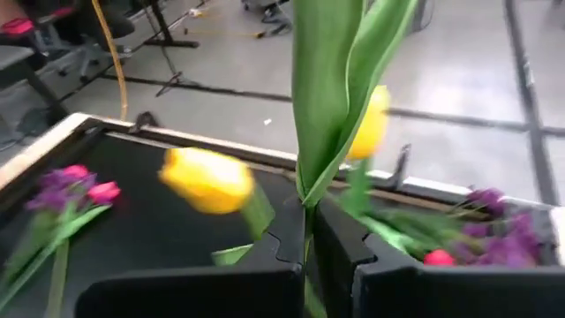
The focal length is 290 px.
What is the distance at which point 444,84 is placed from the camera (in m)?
2.039

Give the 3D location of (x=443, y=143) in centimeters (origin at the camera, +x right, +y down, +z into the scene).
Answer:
(90.5, -9.0, 165.4)

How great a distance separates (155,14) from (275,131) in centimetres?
222.7

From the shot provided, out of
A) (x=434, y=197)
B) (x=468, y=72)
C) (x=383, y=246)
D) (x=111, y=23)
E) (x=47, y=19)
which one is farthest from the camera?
(x=111, y=23)

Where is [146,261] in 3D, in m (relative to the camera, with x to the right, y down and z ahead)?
(-0.234, 0.170, 0.469)

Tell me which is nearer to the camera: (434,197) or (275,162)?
(434,197)

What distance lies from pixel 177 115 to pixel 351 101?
94.10 inches

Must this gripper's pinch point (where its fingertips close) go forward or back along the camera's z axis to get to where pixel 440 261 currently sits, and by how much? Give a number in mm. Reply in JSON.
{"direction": "forward", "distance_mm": 263}

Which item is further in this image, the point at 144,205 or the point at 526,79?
the point at 526,79

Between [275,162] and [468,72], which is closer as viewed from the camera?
[275,162]

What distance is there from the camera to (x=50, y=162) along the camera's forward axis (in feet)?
2.212

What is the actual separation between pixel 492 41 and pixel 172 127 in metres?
2.679

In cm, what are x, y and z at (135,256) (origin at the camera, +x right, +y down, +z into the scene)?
(-25.7, 16.5, 47.9)

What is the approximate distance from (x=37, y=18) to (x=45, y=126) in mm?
1019

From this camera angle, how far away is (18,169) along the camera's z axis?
0.663 meters

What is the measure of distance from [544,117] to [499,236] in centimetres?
182.3

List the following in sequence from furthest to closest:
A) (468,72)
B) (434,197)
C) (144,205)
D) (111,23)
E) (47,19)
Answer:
(111,23) > (468,72) > (47,19) > (144,205) > (434,197)

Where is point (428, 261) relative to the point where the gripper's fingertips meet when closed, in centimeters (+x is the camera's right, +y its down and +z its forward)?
(17.9, 11.9, 27.4)

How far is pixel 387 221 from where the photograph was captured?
0.444 metres

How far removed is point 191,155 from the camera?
0.455 ft

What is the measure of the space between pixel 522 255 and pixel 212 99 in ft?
7.552

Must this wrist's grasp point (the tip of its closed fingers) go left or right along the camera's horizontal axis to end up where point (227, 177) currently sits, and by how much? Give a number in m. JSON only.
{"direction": "left", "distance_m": 0.041}

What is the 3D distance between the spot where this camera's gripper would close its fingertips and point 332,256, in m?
0.034

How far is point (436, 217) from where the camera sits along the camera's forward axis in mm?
431

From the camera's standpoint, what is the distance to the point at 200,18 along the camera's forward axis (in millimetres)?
3729

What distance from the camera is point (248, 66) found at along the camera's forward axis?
2678 millimetres

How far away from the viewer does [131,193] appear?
0.583 meters
